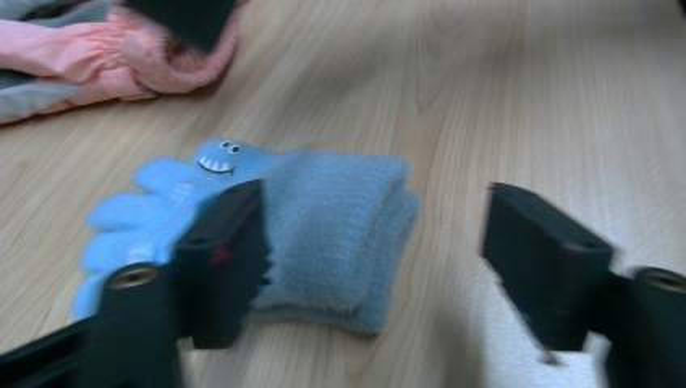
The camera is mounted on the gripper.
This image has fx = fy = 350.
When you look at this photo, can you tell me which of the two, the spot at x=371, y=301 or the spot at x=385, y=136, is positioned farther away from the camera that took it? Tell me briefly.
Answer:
That would be the spot at x=385, y=136.
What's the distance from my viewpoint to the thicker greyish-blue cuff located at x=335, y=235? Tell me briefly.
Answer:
0.114 metres from the camera.
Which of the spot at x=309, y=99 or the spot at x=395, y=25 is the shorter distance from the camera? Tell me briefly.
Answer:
The spot at x=309, y=99, I think.
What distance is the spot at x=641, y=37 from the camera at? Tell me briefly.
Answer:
I'd estimate 0.187 metres.
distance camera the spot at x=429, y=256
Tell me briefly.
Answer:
Depth: 0.133 metres.
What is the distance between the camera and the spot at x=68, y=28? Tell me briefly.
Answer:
0.207 metres from the camera.
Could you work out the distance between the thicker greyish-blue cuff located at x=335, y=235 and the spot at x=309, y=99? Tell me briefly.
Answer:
About 0.111 metres.
